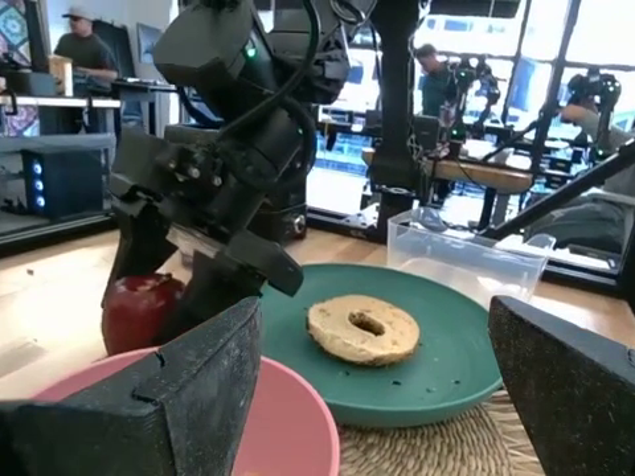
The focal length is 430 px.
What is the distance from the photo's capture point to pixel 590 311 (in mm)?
552

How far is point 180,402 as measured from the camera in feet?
0.209

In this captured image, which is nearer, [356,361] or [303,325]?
[356,361]

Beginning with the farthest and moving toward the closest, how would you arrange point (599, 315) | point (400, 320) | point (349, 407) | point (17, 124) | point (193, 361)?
point (17, 124)
point (599, 315)
point (400, 320)
point (349, 407)
point (193, 361)

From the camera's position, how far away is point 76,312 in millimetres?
436

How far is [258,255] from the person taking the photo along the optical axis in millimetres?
286

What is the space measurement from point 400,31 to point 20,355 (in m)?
0.536

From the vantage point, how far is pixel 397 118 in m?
0.619

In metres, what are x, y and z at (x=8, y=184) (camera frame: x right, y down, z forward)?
(-2.453, -0.425, 3.499)

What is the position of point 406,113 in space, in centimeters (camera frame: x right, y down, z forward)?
(12.8, -17.8, 60.7)

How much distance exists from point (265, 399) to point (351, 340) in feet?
0.413

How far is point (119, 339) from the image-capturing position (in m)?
0.310

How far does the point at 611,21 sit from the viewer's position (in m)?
3.406

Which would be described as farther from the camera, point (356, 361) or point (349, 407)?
point (356, 361)

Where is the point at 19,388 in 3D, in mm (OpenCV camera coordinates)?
(-223, 112, 327)

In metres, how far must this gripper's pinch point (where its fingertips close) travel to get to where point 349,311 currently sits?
0.302

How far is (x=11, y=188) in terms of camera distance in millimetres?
3504

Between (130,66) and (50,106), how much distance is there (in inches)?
38.34

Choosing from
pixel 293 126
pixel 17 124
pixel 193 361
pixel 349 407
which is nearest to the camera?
pixel 193 361

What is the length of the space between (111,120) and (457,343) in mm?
4185

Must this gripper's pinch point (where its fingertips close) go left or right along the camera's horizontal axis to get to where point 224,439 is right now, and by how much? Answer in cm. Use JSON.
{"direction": "left", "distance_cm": 3.3}

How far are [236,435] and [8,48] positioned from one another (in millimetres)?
4679

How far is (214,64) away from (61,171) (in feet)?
11.604

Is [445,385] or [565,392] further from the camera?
[445,385]

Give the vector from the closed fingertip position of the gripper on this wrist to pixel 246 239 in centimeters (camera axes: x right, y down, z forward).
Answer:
(-6.4, -1.9, 18.8)

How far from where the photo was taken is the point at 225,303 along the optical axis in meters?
0.306

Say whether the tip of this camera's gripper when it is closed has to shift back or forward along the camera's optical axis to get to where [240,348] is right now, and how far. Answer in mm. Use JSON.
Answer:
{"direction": "back", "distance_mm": 21}
